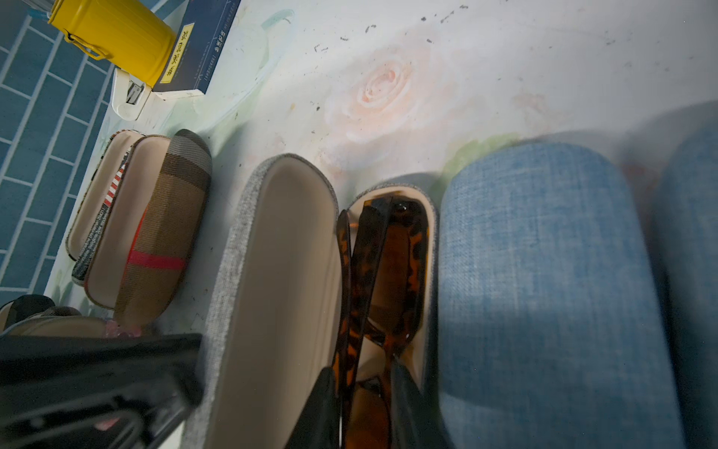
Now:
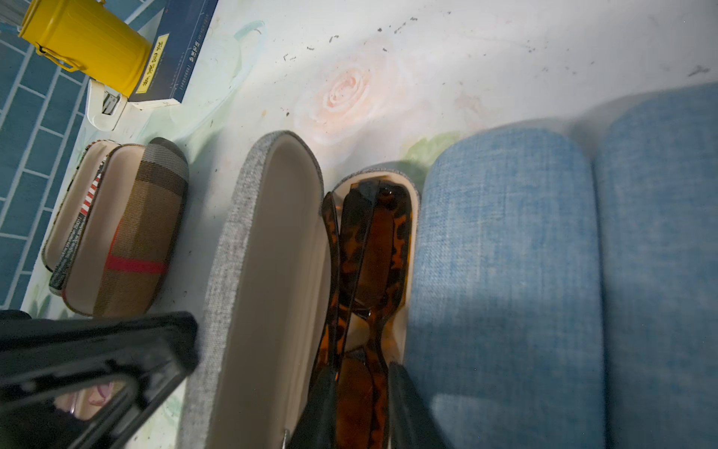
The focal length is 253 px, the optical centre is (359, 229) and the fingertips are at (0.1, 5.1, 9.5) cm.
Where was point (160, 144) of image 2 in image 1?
[185, 137]
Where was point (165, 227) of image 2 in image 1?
[188, 223]
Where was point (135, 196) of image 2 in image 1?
[159, 189]
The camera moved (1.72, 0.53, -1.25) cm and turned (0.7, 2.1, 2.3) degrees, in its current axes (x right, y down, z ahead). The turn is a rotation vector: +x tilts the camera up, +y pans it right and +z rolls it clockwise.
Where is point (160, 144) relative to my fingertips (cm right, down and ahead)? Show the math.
In image 1: (185, 137)
Lens distortion: small
Corrected for the turn = (185, 137) rotated by (-0.7, -2.1, -2.3) degrees = (168, 145)
Parallax in x = 168 - 160 = 8 px, too small to triangulate
Depth ≈ 21.8 cm
Right of the camera ≈ -17.3 cm
Down from the camera ≈ -6.9 cm
Offset = (right, down, depth) - fingertips = (-17.3, -6.9, 21.8) - (0.1, 5.1, 9.5) = (-17.4, -12.0, 12.3) cm
Is that point where the fingertips would close? no
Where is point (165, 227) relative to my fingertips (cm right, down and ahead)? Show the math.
In image 1: (188, 223)
Lens distortion: small
Corrected for the turn = (188, 223) rotated by (-0.7, -2.1, -2.3) degrees = (174, 233)
Parallax in x = 174 - 165 = 9 px, too small to triangulate
Depth ≈ 22.9 cm
Right of the camera = (x - centre x) × depth / focal length = (165 - 359) × 22.9 / 253 = -17.6 cm
Down from the camera = (y - centre y) × depth / focal length = (227 - 229) × 22.9 / 253 = -0.2 cm
Offset = (right, down, depth) - fingertips = (-17.6, -0.2, 22.9) - (0.1, 5.1, 9.5) = (-17.7, -5.3, 13.4) cm
Is that point where the fingertips would close? no
